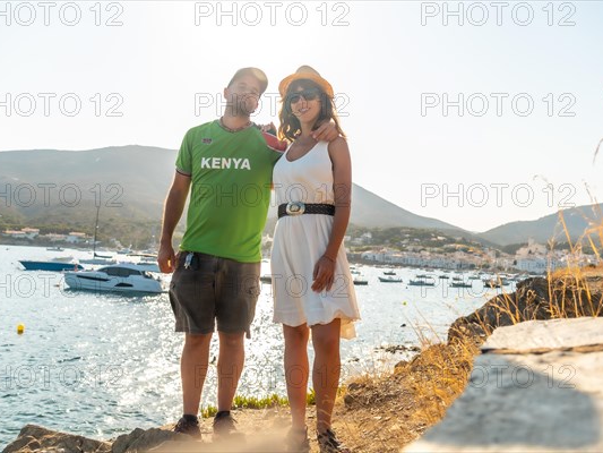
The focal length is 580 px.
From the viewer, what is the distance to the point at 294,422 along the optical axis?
10.7 ft

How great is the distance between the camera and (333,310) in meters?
3.14

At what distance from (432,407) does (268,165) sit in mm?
1806

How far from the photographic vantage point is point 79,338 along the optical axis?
1187 inches

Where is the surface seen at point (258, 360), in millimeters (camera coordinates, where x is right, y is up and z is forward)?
(-1895, -5903, 25373)

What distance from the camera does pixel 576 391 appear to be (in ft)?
4.19

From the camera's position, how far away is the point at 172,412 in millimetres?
14930

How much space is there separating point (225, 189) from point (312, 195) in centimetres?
70

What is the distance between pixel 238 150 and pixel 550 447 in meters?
2.98

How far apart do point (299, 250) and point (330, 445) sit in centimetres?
108

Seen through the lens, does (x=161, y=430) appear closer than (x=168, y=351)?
Yes

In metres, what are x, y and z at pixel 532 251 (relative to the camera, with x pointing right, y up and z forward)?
(1.63, -0.18, 4.07)

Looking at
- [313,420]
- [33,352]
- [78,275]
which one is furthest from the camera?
[78,275]

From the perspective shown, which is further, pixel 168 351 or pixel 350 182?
pixel 168 351

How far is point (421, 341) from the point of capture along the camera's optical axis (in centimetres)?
403

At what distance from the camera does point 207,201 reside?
12.2 ft

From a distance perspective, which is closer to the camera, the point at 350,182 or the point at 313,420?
the point at 350,182

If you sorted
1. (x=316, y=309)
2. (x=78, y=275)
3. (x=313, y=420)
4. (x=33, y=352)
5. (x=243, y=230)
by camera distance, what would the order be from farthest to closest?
(x=78, y=275), (x=33, y=352), (x=313, y=420), (x=243, y=230), (x=316, y=309)

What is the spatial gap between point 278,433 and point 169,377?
59.8ft

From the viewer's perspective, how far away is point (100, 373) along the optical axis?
21.1m

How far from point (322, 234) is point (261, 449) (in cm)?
123

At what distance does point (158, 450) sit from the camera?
3078 mm

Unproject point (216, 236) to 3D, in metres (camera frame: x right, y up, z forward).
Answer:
(-0.54, -0.06, 3.69)
